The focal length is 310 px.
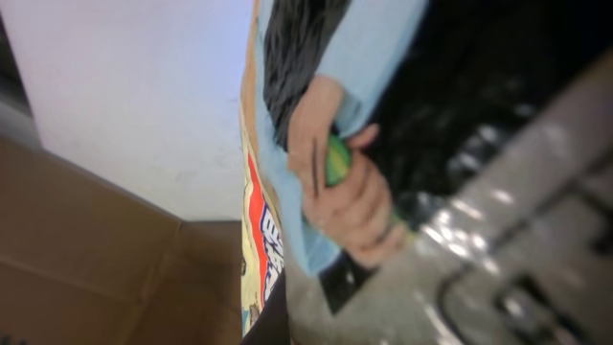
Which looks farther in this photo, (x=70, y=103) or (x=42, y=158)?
(x=42, y=158)

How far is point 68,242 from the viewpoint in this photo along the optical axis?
2.250 ft

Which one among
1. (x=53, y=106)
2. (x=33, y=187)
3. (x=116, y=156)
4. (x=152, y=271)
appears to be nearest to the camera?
(x=53, y=106)

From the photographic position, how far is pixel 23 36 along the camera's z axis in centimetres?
27.8

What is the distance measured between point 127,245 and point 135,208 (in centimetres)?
9.2

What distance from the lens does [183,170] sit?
44.1cm

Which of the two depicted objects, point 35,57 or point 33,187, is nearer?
point 35,57

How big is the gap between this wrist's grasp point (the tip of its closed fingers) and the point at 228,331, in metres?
0.375

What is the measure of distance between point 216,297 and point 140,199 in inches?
17.30

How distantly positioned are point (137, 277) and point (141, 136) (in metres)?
0.518

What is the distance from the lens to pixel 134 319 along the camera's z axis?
721 millimetres

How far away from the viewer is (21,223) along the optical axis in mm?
645

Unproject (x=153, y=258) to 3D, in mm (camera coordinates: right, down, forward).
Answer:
(-380, 221, 783)

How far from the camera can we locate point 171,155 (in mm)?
403

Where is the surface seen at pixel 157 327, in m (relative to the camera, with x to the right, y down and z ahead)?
(-0.283, 0.302, 0.597)

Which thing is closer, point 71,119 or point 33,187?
point 71,119

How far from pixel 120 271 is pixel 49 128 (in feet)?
1.230

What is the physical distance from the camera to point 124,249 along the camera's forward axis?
2.459 feet

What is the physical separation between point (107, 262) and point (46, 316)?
14.3 centimetres

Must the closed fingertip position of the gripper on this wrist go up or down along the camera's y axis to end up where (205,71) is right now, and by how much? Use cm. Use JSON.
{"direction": "up", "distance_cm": 10.6}

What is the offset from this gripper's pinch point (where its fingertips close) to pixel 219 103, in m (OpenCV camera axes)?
(-0.067, -0.088, 0.153)

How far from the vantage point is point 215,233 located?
63.2cm

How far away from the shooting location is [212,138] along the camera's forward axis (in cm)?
30.7

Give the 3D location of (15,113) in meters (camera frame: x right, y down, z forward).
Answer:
(-0.588, -0.118, 0.628)

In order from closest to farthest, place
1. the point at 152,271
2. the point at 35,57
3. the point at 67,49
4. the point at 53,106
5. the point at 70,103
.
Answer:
the point at 67,49 < the point at 35,57 < the point at 70,103 < the point at 53,106 < the point at 152,271

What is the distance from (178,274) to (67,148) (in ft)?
1.099
